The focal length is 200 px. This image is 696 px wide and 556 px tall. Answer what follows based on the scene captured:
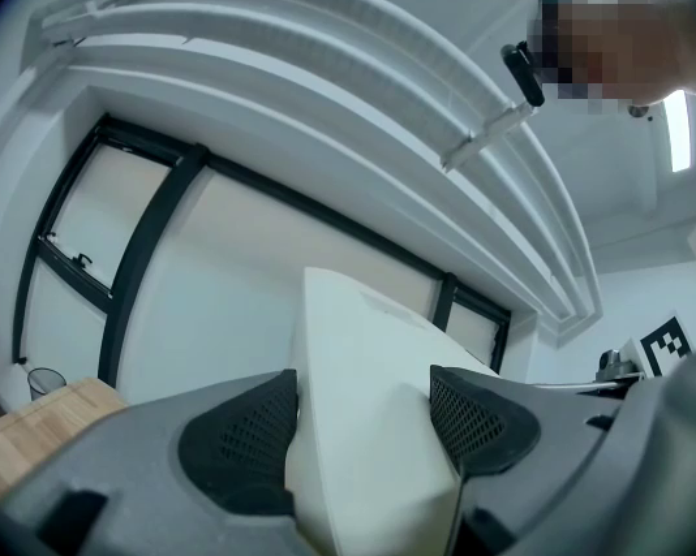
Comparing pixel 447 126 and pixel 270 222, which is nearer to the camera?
pixel 447 126

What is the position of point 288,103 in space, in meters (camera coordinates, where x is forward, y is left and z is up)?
(0.647, 0.257, 0.733)

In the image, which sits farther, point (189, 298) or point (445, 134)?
point (189, 298)

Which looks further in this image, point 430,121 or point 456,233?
point 456,233

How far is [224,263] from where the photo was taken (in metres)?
0.848

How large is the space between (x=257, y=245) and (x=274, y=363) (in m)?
0.582

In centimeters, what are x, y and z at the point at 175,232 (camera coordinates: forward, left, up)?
(76.6, 83.2, 21.4)

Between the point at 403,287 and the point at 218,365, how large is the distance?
108.5 centimetres

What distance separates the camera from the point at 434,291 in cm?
126.3

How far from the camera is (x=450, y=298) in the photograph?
1187 mm

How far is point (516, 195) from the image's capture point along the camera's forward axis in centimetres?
67.1

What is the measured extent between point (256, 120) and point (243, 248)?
1.864 ft

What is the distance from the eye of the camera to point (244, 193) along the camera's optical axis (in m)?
0.896

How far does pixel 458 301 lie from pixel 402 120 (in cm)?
116.0

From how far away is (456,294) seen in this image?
4.051ft

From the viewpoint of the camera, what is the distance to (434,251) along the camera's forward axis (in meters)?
1.033

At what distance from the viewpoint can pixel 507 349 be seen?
1.407 m
